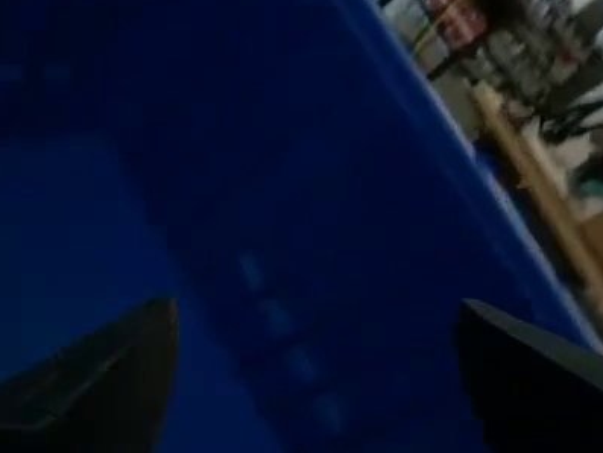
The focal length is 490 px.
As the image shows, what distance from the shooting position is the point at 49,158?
30.3 centimetres

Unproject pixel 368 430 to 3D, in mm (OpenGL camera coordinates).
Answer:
(39, -120, -290)

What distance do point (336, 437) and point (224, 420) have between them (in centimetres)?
7.1

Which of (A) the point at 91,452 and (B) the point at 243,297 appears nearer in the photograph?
(A) the point at 91,452

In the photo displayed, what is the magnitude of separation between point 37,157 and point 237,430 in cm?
21.4

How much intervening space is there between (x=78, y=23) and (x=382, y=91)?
0.156m

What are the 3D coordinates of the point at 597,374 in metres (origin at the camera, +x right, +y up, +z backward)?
(0.042, -0.021, -0.072)

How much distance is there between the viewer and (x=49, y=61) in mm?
250

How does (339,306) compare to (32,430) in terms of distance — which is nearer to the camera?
(32,430)

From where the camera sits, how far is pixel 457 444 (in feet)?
0.866

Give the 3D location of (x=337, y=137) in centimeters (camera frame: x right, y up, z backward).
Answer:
(1.9, 4.7, -26.2)

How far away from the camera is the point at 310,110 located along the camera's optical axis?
266 millimetres

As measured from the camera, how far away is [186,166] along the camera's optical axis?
0.315 metres

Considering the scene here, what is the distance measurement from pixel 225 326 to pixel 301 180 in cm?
11.8

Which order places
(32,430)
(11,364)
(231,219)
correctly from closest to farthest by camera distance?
(32,430) → (11,364) → (231,219)

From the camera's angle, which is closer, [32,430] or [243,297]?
[32,430]

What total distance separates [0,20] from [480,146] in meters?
2.076

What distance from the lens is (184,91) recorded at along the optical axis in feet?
0.978

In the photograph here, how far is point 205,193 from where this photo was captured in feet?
1.026

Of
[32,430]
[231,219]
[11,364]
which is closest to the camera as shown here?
[32,430]

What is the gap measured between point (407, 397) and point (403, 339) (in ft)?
0.111

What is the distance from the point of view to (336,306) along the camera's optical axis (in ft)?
0.933

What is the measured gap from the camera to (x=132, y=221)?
12.94 inches
